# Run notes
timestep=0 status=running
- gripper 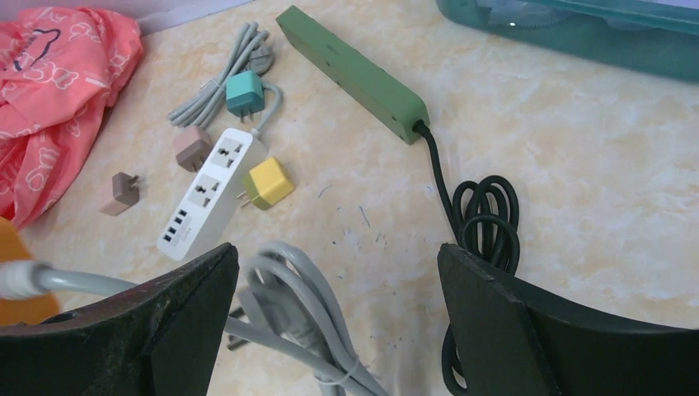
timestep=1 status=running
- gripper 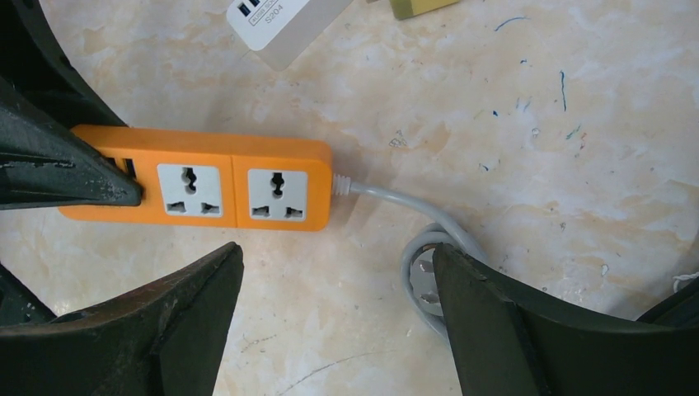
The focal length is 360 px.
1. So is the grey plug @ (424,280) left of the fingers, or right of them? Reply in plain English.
In this image, the grey plug @ (424,280) sits on the gripper's right.
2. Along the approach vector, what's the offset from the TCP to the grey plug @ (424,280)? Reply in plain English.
Moving straight along its axis, the tool tip reaches the level of the grey plug @ (424,280) after 0.9 inches.
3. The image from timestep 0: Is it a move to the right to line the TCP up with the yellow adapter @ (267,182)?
No
